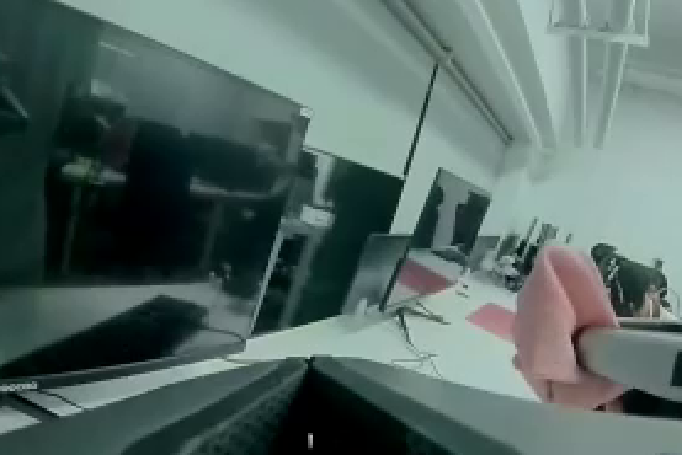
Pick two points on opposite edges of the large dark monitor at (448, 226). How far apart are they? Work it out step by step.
Real size ~ 35.9 cm
Edges: (419, 298), (467, 182)
Apparent size = sqrt((467 - 419)**2 + (298 - 182)**2) = 126 px
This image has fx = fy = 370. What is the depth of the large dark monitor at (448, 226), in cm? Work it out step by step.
Distance = focal length * real size / apparent size = 370 * 35.9 / 126 = 105.4 cm
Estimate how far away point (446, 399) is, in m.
0.08
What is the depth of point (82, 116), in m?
0.29
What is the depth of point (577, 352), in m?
0.18
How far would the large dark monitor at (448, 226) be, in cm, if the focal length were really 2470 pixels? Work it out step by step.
Distance = focal length * real size / apparent size = 2470 * 35.9 / 126 = 703.8 cm
